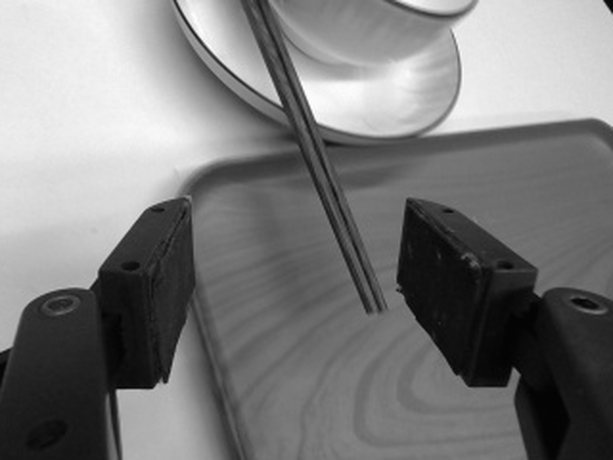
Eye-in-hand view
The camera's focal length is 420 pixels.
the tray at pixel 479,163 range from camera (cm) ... 27.5
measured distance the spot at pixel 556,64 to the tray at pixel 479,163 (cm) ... 19.2
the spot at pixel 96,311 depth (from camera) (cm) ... 6.8
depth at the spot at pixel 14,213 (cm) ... 14.2
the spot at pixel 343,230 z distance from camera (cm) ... 16.5
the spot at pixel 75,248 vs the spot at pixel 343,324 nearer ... spot at pixel 75,248
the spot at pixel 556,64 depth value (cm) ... 38.9
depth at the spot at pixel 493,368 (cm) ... 8.4
